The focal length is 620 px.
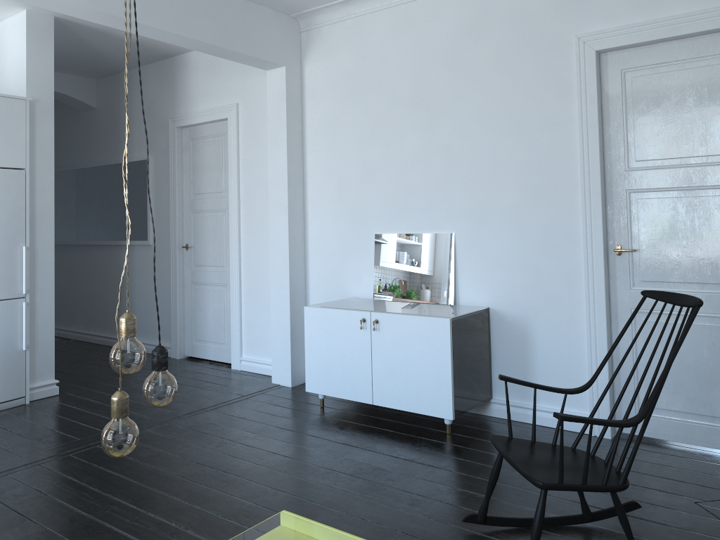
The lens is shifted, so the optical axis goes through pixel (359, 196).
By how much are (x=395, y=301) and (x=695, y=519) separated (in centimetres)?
377

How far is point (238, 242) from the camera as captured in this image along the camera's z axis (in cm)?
573

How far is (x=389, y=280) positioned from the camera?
4.69m

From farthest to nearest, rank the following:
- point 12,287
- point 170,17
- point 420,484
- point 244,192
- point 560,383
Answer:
point 244,192, point 12,287, point 170,17, point 560,383, point 420,484

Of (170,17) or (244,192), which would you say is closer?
(170,17)

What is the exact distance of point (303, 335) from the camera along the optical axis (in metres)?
5.20

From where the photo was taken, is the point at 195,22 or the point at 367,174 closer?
the point at 195,22

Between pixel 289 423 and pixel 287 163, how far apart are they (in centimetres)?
206

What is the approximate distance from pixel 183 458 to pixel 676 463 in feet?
8.92

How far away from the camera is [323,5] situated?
16.5 ft

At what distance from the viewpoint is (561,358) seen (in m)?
3.92

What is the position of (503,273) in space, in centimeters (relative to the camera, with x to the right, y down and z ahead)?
(97, 52, 417)

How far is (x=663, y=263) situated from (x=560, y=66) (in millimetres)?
1364

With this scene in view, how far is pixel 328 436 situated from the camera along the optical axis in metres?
3.86

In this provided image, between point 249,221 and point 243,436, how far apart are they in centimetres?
220

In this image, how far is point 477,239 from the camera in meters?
4.29

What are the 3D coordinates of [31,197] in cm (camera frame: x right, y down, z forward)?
(-261, 1, 492)

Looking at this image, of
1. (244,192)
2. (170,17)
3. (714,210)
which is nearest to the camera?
(714,210)

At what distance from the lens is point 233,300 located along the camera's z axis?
575 centimetres

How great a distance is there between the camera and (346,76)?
198 inches

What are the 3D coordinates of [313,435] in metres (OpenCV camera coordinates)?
(-0.29, 1.51, 3.89)

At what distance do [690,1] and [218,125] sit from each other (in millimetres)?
4153

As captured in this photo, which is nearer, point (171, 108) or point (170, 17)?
point (170, 17)
